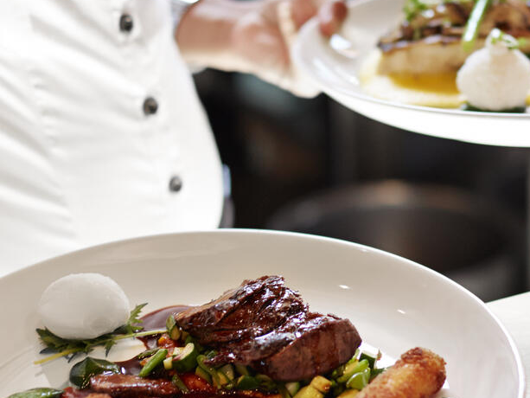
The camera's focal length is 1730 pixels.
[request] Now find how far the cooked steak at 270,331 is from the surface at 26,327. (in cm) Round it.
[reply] 14 centimetres
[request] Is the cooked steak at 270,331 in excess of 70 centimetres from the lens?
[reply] yes
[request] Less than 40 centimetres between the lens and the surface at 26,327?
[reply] no
